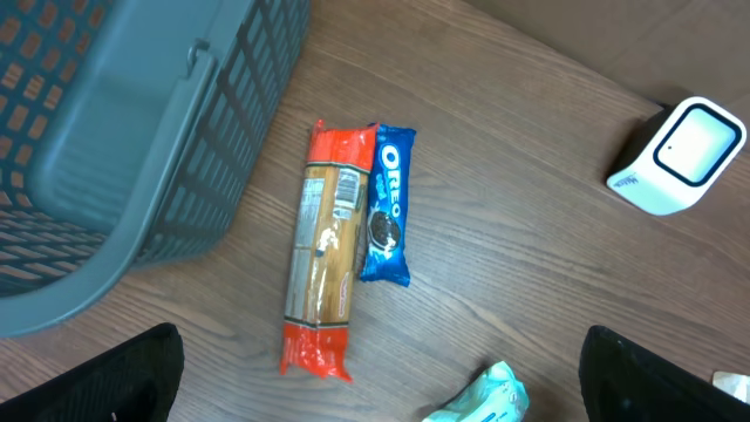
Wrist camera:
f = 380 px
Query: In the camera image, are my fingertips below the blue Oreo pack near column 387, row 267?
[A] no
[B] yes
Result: B
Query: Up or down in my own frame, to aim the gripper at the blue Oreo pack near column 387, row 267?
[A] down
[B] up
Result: A
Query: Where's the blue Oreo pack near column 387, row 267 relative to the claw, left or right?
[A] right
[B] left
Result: A
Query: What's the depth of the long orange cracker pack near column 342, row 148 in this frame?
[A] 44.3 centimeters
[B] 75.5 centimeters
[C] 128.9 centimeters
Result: A
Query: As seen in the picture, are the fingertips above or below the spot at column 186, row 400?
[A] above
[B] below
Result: A
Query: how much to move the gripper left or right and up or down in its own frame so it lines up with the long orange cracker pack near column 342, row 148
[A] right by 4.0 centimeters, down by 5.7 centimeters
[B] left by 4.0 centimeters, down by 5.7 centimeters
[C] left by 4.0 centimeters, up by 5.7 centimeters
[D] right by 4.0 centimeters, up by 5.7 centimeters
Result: B
